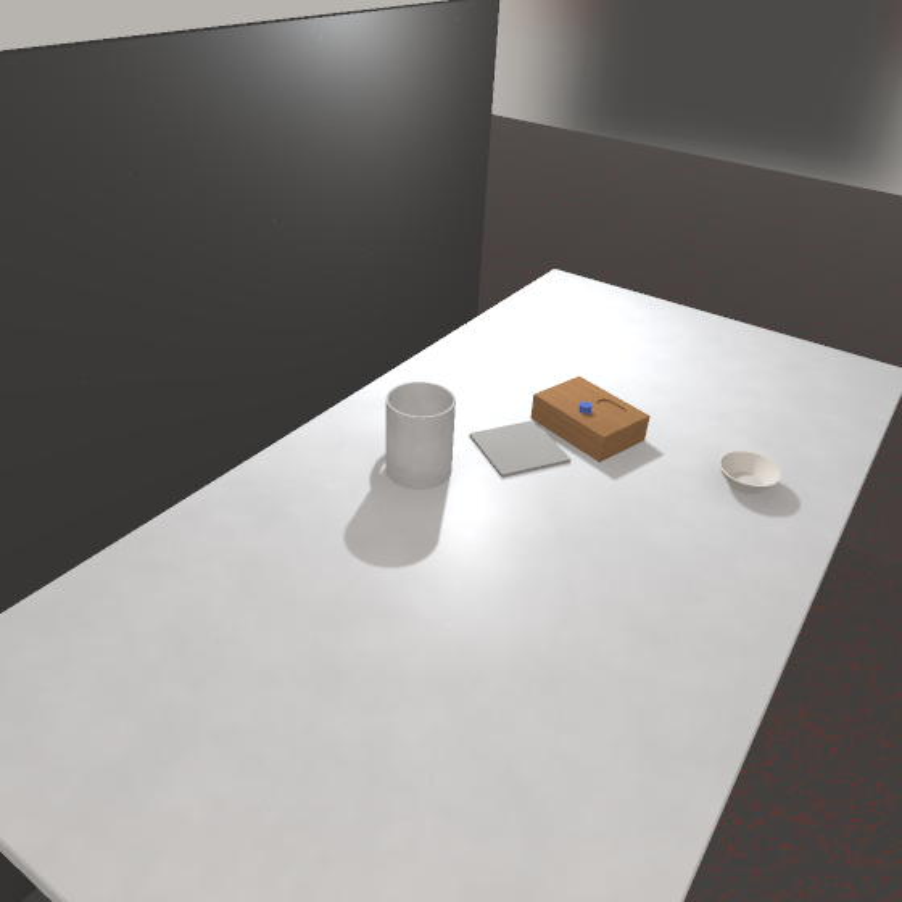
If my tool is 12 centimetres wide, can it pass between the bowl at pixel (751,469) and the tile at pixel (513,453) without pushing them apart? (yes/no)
yes

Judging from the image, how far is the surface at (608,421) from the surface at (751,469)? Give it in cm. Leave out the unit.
20

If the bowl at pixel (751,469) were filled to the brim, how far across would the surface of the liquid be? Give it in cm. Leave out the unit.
8

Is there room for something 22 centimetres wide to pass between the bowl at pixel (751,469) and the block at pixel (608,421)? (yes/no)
no

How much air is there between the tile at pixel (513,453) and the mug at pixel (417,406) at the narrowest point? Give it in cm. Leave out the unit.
5

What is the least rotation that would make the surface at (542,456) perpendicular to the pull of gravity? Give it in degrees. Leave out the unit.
1

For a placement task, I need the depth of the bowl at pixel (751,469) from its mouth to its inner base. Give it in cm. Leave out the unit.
2

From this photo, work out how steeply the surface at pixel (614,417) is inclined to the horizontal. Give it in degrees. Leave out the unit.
3

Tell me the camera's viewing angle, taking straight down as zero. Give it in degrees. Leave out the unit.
55

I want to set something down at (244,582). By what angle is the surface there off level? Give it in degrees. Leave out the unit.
0

